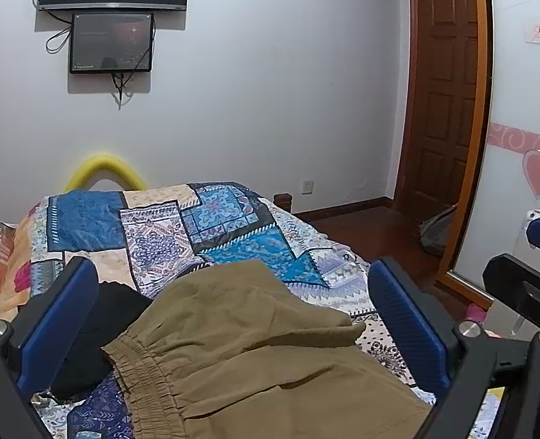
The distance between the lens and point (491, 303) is 128.4cm.
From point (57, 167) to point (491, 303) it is 221.8cm.
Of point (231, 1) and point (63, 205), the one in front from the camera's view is point (63, 205).
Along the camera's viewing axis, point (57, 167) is 133.7cm out.
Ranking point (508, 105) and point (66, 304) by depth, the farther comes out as point (508, 105).
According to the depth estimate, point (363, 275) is 74.4cm from the camera.
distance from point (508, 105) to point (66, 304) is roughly 160.4cm
